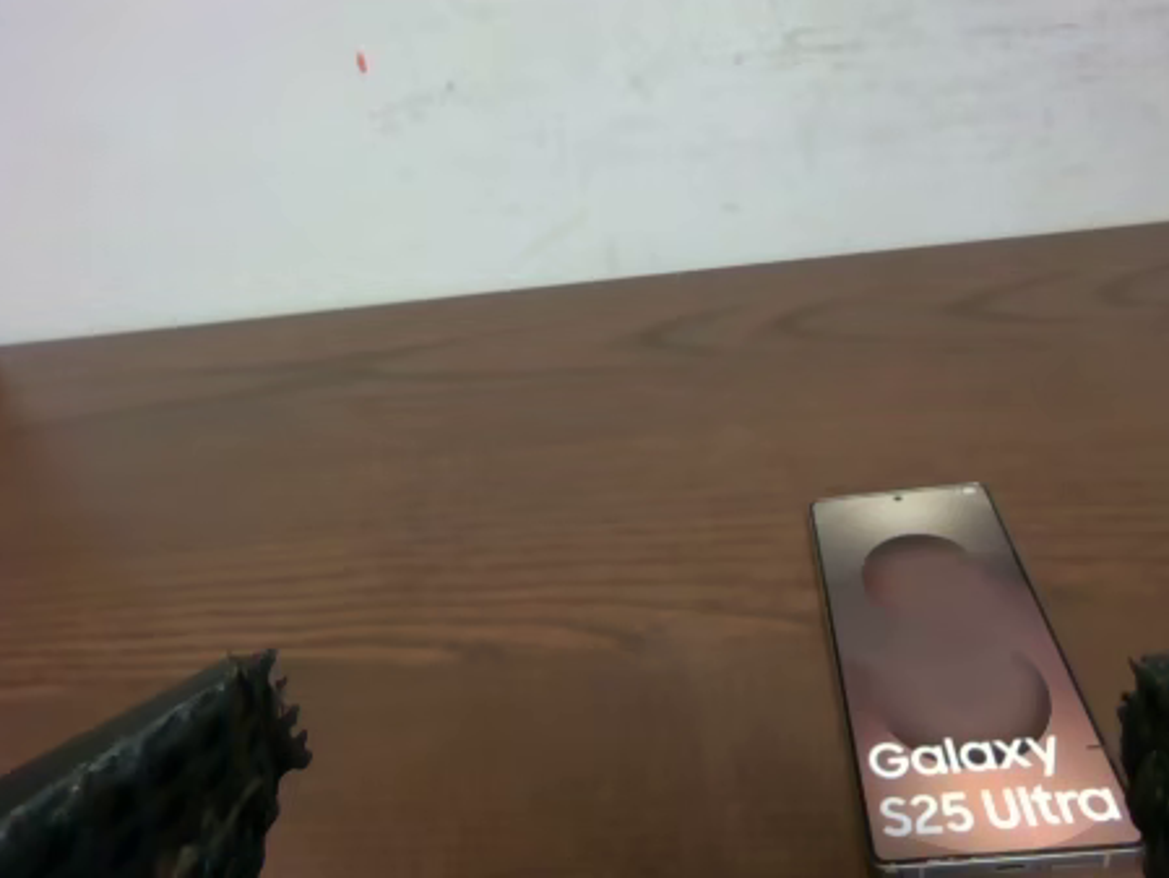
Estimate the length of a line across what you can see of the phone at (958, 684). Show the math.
Actual size ≈ 7.7 cm
Endpoints: (846, 705), (1066, 664)
Apparent size = √((1066 − 846)² + (705 − 664)²) = 224 px
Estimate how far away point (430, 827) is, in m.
0.267
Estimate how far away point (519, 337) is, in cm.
55.8
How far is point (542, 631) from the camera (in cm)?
33.4
